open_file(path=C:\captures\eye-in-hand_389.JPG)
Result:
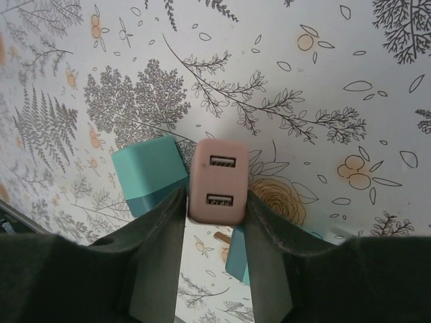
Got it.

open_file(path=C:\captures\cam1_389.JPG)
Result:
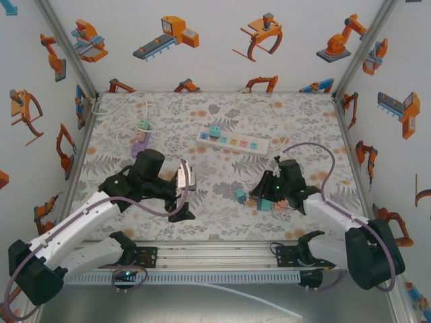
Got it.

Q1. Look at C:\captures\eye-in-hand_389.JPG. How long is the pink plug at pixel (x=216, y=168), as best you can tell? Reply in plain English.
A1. About 1.6 inches.

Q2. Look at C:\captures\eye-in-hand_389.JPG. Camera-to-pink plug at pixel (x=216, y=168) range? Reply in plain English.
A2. Maybe 4.9 inches.

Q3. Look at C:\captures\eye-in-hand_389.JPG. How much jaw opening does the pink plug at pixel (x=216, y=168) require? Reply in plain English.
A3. 1.1 inches or so.

